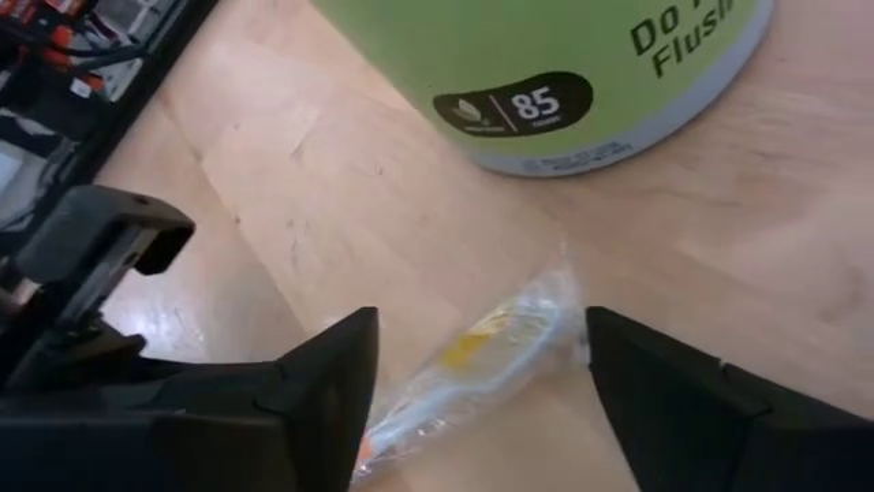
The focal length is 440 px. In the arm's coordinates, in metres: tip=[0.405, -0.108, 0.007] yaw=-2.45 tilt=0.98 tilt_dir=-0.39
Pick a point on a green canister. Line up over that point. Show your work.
Green canister: pixel (553, 82)
Spot straight below the gripper: (512, 339)
Offset right in the picture ≈ 0.033 m
Offset up in the picture ≈ 0.039 m
Picture right, in the arm's axes = (cos(yaw), sin(yaw)) = (cos(-2.45), sin(-2.45)) = (-0.770, -0.638)
Picture up, in the arm's axes = (-sin(yaw), cos(yaw)) = (0.638, -0.770)
Move = offset right · picture right + offset up · picture up = 0.033 · (-0.770, -0.638) + 0.039 · (0.638, -0.770) = (-0.001, -0.051) m
New position = tip + move = (0.405, -0.108) + (-0.001, -0.051) = (0.404, -0.159) m
Distance to move = √((-0.001)² + (-0.051)²) = 0.051 m
Lined up before moving (within 0.02 m)? 0.051 ≥ 0.02, so no
